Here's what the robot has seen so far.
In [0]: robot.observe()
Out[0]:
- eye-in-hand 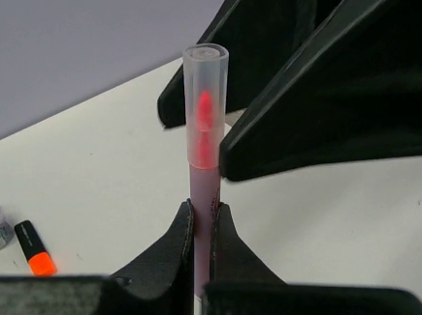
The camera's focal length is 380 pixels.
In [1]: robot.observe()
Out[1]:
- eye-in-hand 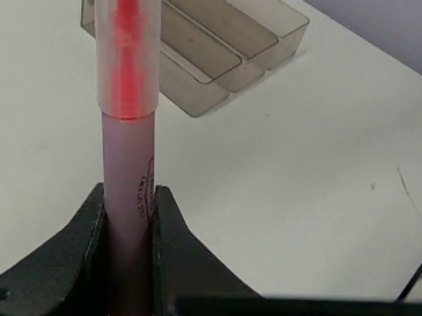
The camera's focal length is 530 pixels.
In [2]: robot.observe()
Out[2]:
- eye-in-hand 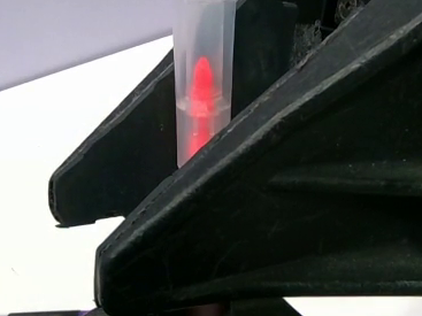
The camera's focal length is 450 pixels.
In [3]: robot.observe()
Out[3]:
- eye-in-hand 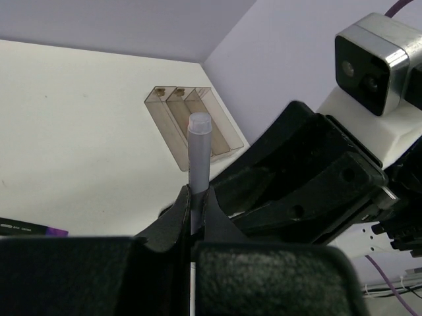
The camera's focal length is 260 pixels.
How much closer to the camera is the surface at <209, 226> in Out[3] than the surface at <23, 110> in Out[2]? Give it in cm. 62.4 cm.
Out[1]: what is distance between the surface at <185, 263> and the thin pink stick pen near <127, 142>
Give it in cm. 2.7 cm.
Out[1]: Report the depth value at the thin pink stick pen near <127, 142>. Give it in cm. 10.3 cm.
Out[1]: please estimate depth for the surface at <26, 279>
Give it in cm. 8.1 cm.
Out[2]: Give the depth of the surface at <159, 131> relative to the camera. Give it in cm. 11.2 cm.
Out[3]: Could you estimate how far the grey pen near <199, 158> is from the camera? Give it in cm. 12.9 cm.
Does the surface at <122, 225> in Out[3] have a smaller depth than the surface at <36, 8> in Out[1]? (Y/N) Y.
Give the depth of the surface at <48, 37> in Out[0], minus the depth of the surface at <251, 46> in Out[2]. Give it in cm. 56.4 cm.
